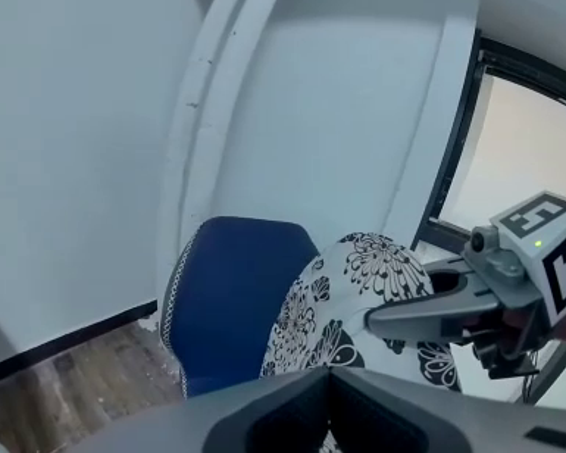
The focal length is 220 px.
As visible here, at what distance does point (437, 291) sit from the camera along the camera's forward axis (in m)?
0.176

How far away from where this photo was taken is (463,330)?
0.403ft

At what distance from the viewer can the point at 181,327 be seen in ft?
1.279

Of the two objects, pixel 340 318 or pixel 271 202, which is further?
pixel 271 202

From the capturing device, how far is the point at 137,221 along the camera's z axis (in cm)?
102.4

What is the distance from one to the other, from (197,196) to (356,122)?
0.542m

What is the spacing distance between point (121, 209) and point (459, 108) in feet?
4.816

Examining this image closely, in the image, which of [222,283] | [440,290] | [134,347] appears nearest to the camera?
[440,290]

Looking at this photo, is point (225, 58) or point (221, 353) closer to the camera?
point (221, 353)

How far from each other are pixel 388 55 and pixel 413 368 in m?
0.812

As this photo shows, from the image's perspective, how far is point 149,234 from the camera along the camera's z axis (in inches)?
42.59

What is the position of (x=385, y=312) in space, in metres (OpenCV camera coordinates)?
(0.079, 0.067, 0.151)

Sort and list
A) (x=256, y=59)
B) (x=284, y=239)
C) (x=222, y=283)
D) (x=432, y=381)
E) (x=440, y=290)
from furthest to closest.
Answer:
(x=256, y=59), (x=284, y=239), (x=222, y=283), (x=440, y=290), (x=432, y=381)

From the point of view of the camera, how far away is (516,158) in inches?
23.40

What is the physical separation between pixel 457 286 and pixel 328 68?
78.7 centimetres

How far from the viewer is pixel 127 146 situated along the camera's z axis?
89.3 cm

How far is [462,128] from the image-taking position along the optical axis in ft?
2.186

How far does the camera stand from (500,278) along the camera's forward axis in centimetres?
11.6

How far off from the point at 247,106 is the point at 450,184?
2.823ft

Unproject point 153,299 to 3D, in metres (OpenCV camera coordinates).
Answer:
(-0.764, 0.399, 1.193)

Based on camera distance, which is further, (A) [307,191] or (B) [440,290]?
(A) [307,191]

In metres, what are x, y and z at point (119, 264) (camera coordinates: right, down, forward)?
(-0.820, 0.163, 1.007)

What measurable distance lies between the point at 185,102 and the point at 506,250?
87.7 cm
